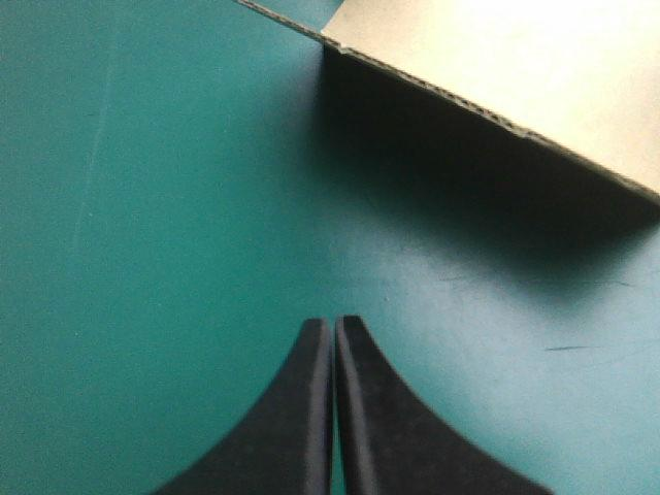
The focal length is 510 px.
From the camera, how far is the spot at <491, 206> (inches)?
8in

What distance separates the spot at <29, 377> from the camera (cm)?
23cm

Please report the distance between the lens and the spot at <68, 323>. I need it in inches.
9in

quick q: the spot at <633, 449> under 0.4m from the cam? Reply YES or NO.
YES

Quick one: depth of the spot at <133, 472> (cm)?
21cm

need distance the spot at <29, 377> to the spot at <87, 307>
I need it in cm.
4cm

